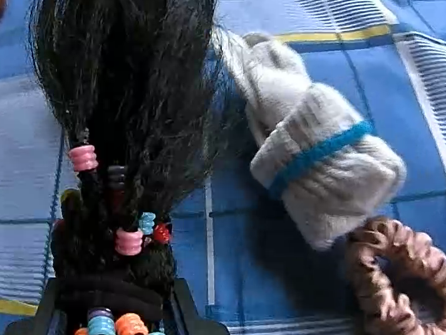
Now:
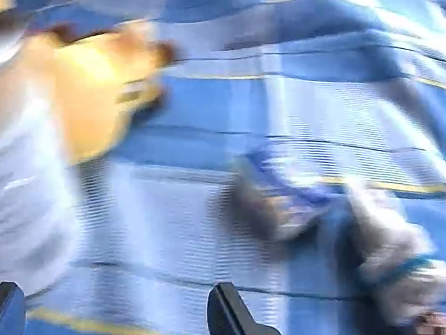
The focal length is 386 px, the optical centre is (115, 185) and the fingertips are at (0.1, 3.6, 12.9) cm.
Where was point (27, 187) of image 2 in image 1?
out of view
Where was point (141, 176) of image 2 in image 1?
out of view
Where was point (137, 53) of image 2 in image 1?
out of view
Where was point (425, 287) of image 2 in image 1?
[361, 184]
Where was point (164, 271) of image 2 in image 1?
out of view
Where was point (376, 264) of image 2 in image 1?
[269, 154]
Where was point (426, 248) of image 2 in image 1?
[352, 121]
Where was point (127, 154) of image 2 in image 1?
out of view
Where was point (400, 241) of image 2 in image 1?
[302, 115]
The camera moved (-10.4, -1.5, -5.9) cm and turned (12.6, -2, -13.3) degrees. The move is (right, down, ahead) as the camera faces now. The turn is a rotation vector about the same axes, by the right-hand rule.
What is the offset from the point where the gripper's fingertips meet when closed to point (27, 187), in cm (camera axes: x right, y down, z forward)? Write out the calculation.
Match in image 1: out of view, so can't triangulate
Estimated depth ~ 21.1 cm
Right of the camera = (x - centre x) * depth / focal length = (27 - 115) * 21.1 / 386 = -4.8 cm
Down from the camera = (y - centre y) * depth / focal length = (187 - 185) * 21.1 / 386 = 0.1 cm
From the fingertips = (right, down, depth) - fingertips = (-4.8, 0.1, 21.1) - (0.1, 3.6, 12.9) = (-4.9, -3.5, 8.2) cm
Between the fingers? no
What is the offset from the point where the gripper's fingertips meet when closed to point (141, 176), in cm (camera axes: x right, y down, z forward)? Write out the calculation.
Match in image 1: out of view, so can't triangulate
Estimated depth ~ 32.8 cm
Right of the camera = (x - centre x) * depth / focal length = (141 - 115) * 32.8 / 386 = 2.2 cm
Down from the camera = (y - centre y) * depth / focal length = (176 - 185) * 32.8 / 386 = -0.8 cm
From the fingertips = (right, down, depth) - fingertips = (2.2, -0.8, 32.8) - (0.1, 3.6, 12.9) = (2.1, -4.4, 19.9) cm
Between the fingers? no
